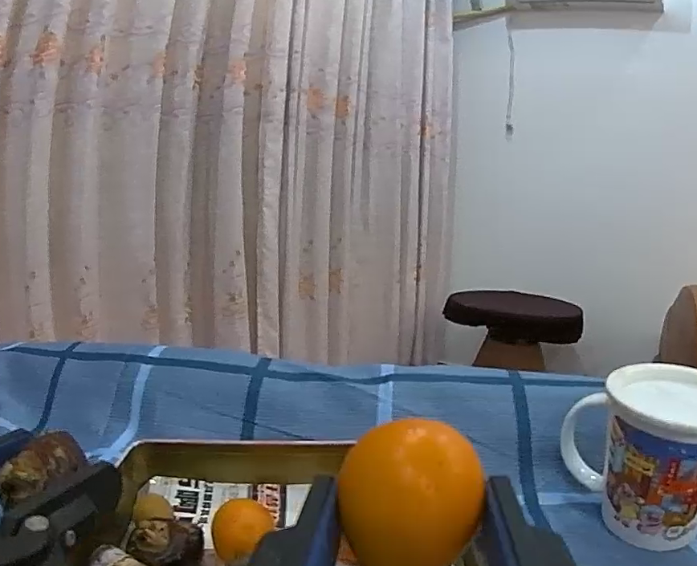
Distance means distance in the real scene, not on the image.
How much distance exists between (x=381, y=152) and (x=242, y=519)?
2046 millimetres

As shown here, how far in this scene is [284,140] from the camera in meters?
1.636

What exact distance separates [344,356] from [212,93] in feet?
3.924

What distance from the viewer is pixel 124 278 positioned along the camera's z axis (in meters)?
1.265

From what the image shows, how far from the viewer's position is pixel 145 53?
119.7 cm

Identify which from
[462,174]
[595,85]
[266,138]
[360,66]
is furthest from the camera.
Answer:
[462,174]

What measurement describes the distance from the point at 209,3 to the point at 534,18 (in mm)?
1786

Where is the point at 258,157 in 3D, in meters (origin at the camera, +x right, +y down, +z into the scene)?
(-0.295, -0.413, 1.560)

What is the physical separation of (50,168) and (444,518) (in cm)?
129.6

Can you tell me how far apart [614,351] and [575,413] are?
2.264 m

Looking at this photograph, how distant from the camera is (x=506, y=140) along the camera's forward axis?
8.051 ft

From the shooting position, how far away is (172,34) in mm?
1266

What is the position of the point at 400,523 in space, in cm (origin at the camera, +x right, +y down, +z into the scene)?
(1.0, 5.1, 9.5)

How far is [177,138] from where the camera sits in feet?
4.375

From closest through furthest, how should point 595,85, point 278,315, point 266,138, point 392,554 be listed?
1. point 392,554
2. point 266,138
3. point 278,315
4. point 595,85

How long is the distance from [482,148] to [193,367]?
7.978ft

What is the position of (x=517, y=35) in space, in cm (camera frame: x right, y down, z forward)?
(85.8, -138.9, 233.5)

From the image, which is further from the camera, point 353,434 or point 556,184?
point 556,184

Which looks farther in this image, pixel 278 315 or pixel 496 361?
pixel 496 361

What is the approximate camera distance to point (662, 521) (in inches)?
8.65

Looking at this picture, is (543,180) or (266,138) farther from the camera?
(543,180)

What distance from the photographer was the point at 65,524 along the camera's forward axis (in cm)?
10.9

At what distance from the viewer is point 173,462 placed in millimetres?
289
